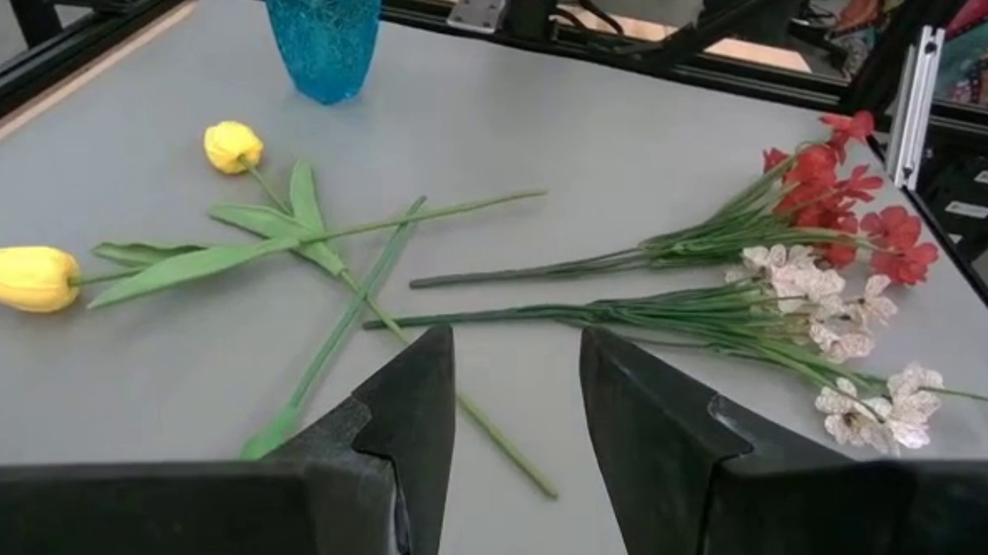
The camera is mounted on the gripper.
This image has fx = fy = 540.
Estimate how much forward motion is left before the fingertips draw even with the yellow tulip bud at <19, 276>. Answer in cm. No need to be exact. 14
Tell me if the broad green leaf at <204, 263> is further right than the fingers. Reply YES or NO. NO
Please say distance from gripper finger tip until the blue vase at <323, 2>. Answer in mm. 379
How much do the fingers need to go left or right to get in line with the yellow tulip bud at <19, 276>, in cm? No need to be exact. left by 23
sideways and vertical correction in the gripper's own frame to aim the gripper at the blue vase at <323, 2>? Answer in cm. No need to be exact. left by 12, up by 10
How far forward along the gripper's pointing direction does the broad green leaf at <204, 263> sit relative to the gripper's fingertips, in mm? 177
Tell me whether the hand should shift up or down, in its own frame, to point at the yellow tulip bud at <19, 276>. down
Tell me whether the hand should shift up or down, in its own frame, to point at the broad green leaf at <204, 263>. down
